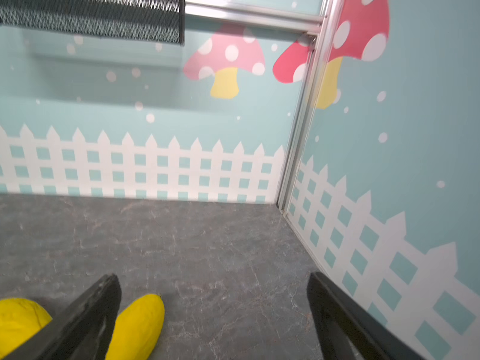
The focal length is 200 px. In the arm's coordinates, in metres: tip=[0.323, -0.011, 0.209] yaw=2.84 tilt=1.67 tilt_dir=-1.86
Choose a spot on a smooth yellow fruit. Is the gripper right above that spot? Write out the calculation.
Smooth yellow fruit: pixel (13, 319)
Where the gripper would land: below the picture
Offset right in the picture ≈ -0.203 m
Offset up in the picture ≈ 0.083 m
Picture right, in the arm's axes = (cos(yaw), sin(yaw)) = (cos(2.84), sin(2.84)) = (-0.955, 0.297)
Picture up, in the arm's axes = (-sin(yaw), cos(yaw)) = (-0.297, -0.955)
Move = offset right × picture right + offset up × picture up = -0.203 × (-0.955, 0.297) + 0.083 × (-0.297, -0.955) = (0.169, -0.140) m
Goal = tip + move = (0.323, -0.011) + (0.169, -0.140) = (0.492, -0.151) m
Distance to move = √(0.169² + (-0.140)²) = 0.219 m
Lined up (within 0.02 m)? 0.219 ≥ 0.02, so no
